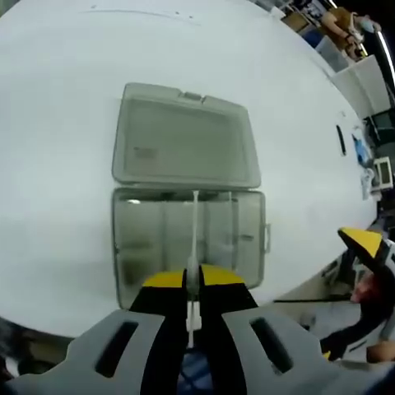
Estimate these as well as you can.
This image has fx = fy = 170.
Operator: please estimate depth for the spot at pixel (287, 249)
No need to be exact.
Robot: 28 cm.
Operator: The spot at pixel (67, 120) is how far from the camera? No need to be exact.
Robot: 15 cm.
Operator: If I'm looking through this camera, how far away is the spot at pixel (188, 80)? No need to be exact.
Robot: 22 cm.
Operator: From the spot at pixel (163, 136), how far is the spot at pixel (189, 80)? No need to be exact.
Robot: 12 cm.
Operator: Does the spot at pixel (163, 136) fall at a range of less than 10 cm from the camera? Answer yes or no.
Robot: No.
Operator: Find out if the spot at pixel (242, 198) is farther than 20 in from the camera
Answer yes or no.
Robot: No.
